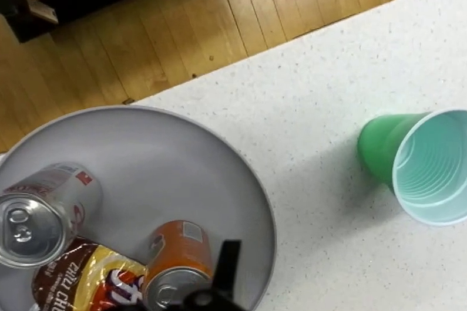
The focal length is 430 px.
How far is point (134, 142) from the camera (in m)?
0.379
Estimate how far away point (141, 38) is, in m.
1.132
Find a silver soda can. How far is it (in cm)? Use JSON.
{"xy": [32, 219], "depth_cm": 28.4}
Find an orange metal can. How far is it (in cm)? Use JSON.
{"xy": [178, 266], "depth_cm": 31.2}
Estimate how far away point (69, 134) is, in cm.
36.2
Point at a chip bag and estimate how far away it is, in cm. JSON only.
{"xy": [90, 282], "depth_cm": 39.2}
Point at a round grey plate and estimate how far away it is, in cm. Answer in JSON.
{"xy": [173, 175], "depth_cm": 39.6}
